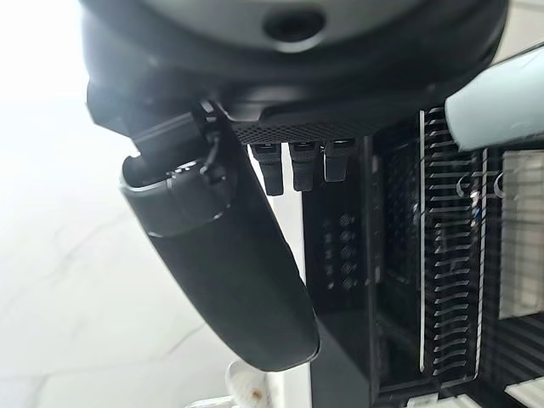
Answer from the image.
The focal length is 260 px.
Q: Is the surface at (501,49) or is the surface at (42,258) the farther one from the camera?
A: The surface at (42,258)
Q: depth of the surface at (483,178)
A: 40.9 centimeters
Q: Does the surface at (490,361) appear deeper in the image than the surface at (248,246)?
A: Yep
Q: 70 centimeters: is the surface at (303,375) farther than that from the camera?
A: Nope
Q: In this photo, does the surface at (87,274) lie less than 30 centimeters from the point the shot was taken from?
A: Nope
